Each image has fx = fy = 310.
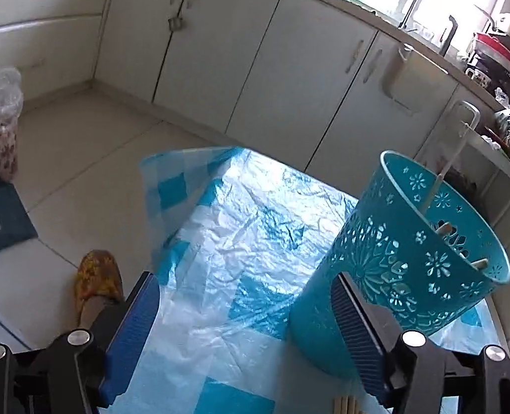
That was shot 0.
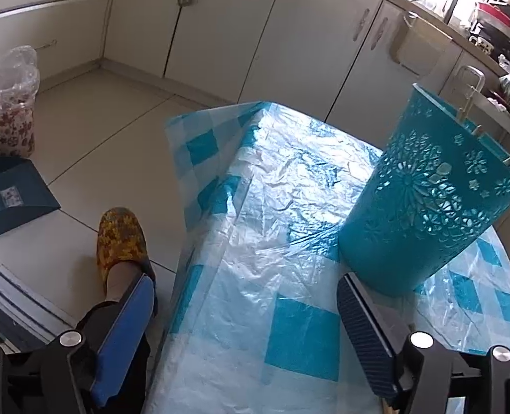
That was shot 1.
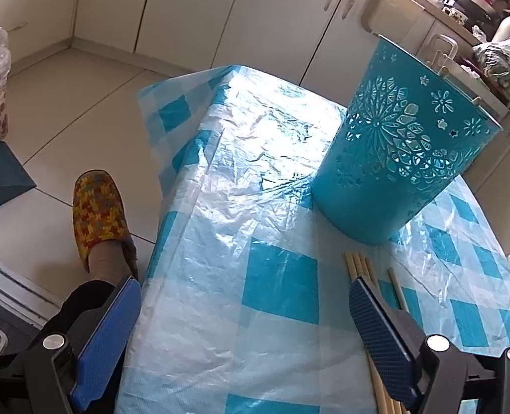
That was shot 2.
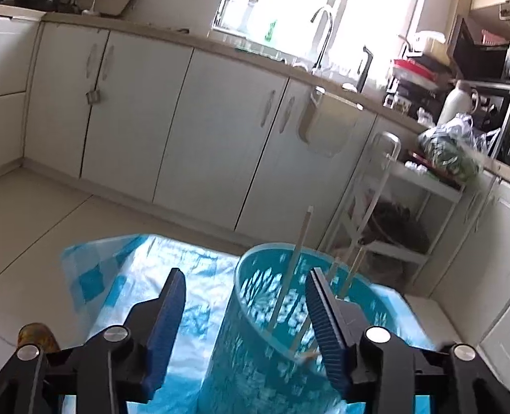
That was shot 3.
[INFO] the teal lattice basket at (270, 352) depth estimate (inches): 6
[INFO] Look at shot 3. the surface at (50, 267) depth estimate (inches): 33
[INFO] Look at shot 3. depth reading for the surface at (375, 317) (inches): 9
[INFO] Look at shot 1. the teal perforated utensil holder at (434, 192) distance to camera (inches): 8
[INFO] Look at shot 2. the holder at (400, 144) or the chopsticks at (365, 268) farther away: chopsticks
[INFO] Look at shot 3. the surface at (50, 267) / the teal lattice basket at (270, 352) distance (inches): 38
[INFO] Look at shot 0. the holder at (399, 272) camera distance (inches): 6
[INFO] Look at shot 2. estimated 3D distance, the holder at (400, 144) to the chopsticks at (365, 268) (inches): 4
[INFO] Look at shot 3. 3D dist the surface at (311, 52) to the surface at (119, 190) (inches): 50
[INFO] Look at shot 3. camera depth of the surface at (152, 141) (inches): 47
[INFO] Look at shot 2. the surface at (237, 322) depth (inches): 7
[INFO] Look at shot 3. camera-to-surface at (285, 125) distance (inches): 45
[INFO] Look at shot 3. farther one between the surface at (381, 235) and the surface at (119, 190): surface at (119, 190)
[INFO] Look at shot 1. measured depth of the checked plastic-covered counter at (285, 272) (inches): 9
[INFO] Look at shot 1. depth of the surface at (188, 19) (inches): 43
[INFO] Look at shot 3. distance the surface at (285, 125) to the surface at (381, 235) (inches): 22
